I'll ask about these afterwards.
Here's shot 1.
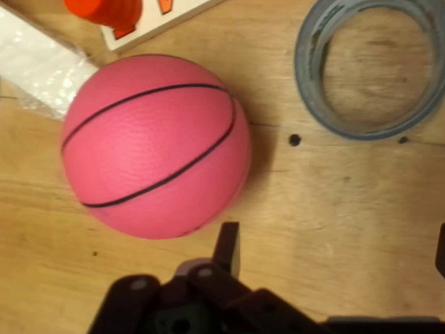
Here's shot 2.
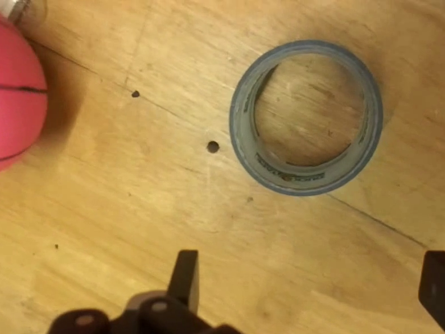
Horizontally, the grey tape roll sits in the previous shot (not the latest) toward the right.
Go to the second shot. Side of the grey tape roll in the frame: right.
